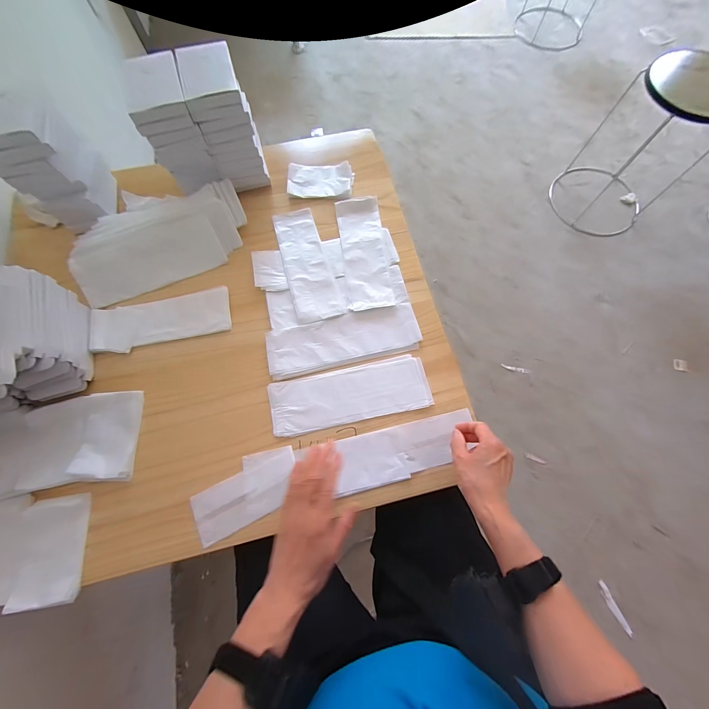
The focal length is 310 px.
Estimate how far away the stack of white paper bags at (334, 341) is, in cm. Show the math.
Edge pixels: (267, 358), (418, 323)
True size ≈ 27.1 cm
Apparent size = √((418 - 267)² + (358 - 323)²) = 155 px
Depth = focal length × true size / apparent size = 310 × 27.1 / 155 = 54.2 cm
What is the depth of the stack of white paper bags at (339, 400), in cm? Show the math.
Edge pixels: (270, 412), (426, 378)
True size ≈ 26.0 cm
Apparent size = √((426 - 270)² + (412 - 378)²) = 160 px
Depth = focal length × true size / apparent size = 310 × 26.0 / 160 = 50.4 cm
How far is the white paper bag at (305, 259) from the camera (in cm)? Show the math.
Edge pixels: (294, 211), (324, 319)
True size ≈ 21.2 cm
Apparent size = √((324 - 294)² + (319 - 211)²) = 112 px
Depth = focal length × true size / apparent size = 310 × 21.2 / 112 = 58.7 cm
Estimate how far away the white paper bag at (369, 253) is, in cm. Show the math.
Edge pixels: (357, 198), (372, 309)
True size ≈ 21.4 cm
Apparent size = √((372 - 357)² + (309 - 198)²) = 112 px
Depth = focal length × true size / apparent size = 310 × 21.4 / 112 = 59.2 cm
